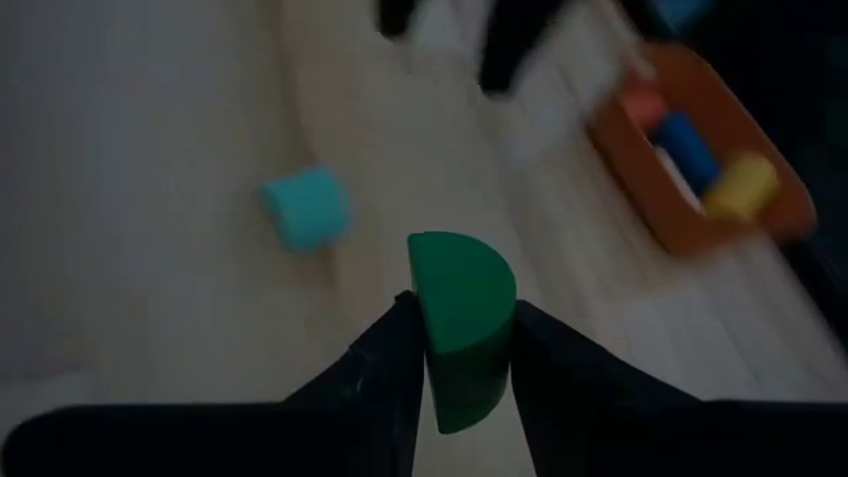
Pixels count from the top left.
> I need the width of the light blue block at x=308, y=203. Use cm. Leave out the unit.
3.4
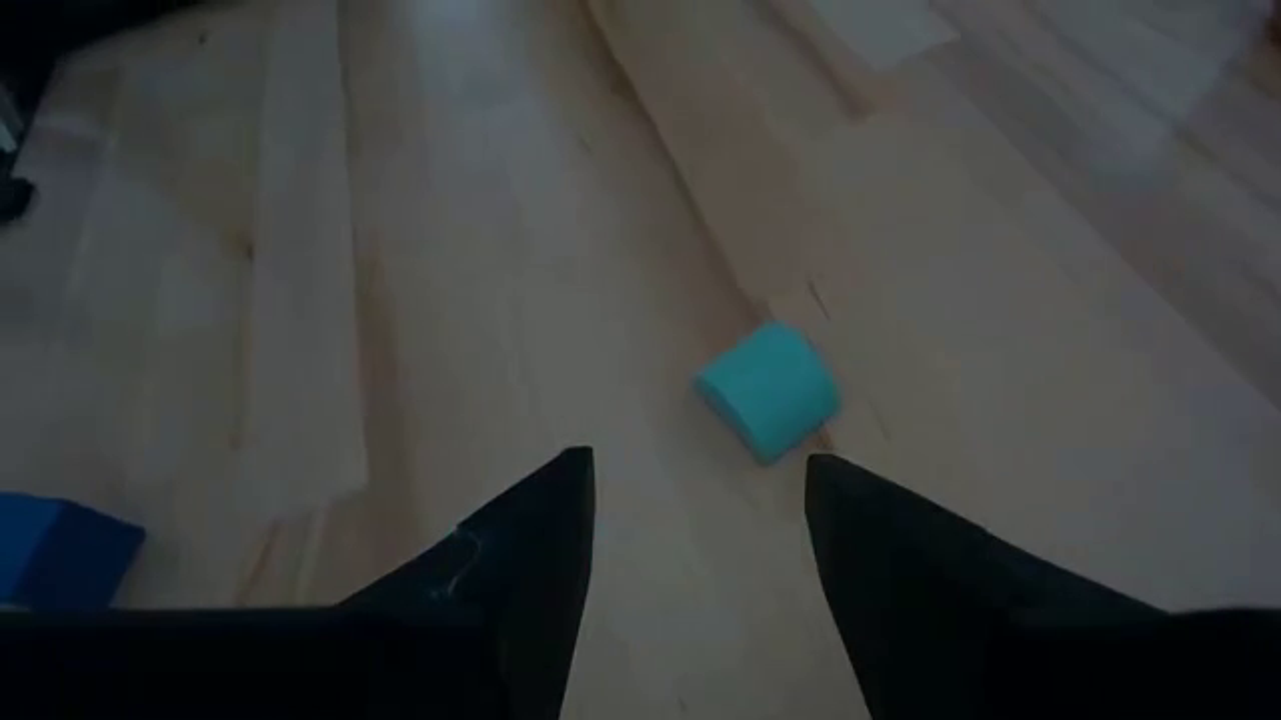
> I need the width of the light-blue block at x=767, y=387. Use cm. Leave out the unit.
3.2
